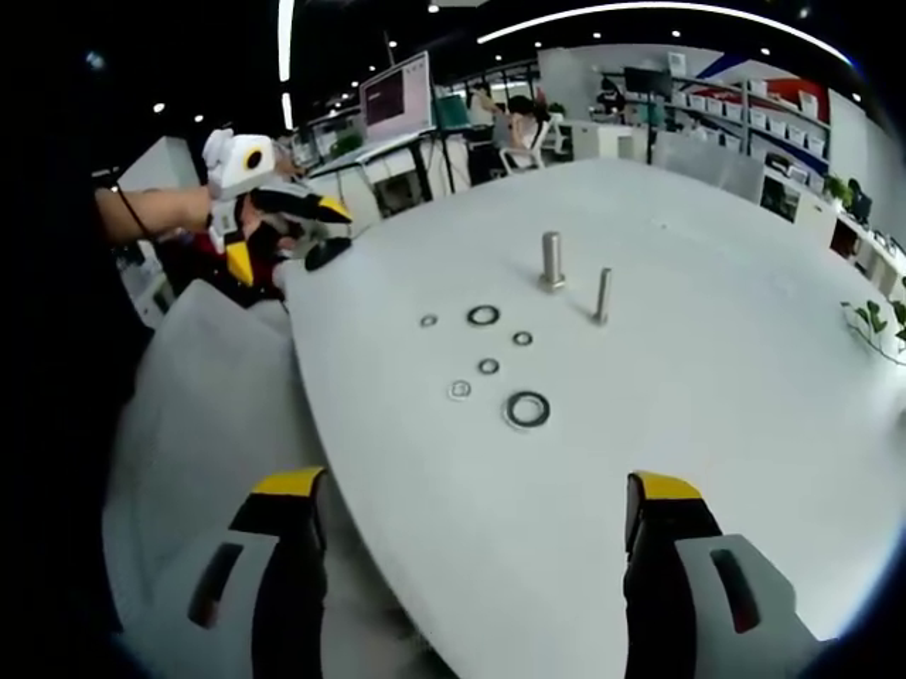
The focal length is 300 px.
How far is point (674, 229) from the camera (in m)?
0.399
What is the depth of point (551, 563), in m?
0.140
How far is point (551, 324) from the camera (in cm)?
28.6
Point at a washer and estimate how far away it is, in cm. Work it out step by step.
Position in the image: (517, 396)
Opposite edges: (504, 409), (549, 409)
Span in the image = 549 - 504 = 45 px
True span: about 3.5 cm
Distance = focal length * true span / span in the image = 300 * 3.5 / 45 = 23.3 cm
